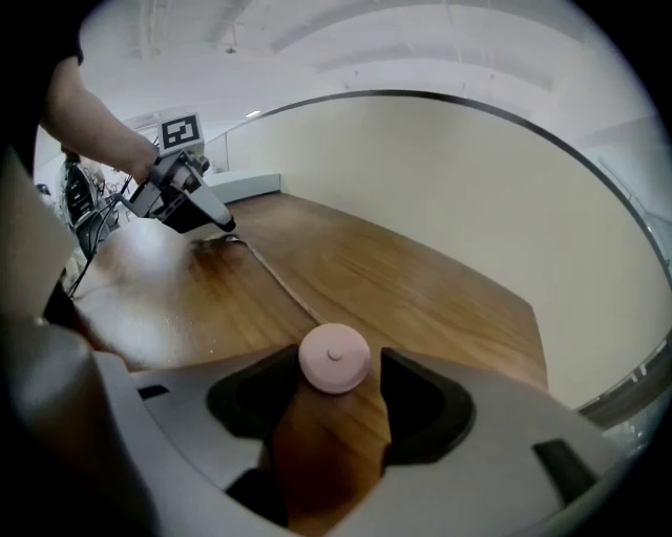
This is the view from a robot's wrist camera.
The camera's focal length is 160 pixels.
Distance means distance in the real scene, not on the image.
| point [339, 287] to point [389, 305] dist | 5.7 cm |
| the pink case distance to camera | 7.5 cm |
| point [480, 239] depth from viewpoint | 21.1 cm |
